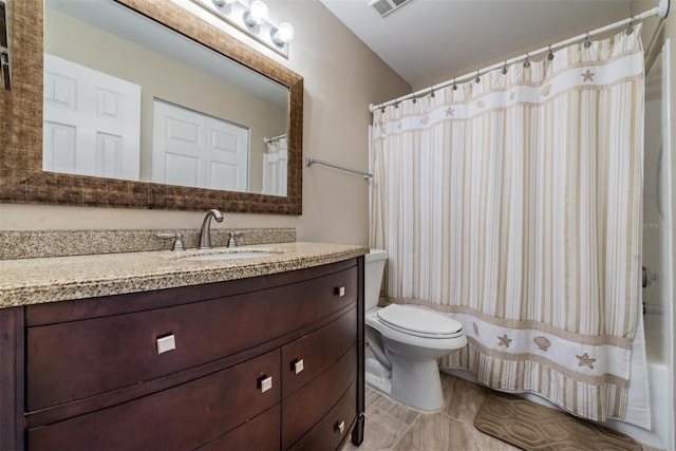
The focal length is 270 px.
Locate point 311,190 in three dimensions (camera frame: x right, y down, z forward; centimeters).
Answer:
(-17, -22, 170)

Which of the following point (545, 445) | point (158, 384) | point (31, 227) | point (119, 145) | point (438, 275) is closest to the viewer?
point (158, 384)

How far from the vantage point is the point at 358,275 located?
121 centimetres

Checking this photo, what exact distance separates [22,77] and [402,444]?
2.00 m

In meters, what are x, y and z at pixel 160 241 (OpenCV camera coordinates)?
(-0.69, 0.06, 1.05)

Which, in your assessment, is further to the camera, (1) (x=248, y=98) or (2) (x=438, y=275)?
(2) (x=438, y=275)

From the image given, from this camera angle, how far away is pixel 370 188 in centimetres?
225

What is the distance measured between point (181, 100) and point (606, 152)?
2.03 metres

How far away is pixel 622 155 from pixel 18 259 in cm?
238

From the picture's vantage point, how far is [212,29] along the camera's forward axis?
122cm

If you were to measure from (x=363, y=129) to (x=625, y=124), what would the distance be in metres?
1.49

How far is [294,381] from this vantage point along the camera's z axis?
854 millimetres

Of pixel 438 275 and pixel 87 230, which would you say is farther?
pixel 438 275

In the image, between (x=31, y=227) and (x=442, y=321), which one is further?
(x=442, y=321)

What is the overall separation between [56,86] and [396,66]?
7.51ft

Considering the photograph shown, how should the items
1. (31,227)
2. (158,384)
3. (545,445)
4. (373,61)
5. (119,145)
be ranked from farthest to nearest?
(373,61), (545,445), (119,145), (31,227), (158,384)

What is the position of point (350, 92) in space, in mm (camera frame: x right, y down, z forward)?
(89, -976, 2002)

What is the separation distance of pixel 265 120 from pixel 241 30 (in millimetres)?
421

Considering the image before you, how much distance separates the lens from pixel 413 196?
6.59ft

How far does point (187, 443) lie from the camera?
621mm

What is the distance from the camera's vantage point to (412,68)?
2416 mm

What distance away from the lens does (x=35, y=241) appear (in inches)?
31.6

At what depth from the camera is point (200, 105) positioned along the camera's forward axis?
4.00ft
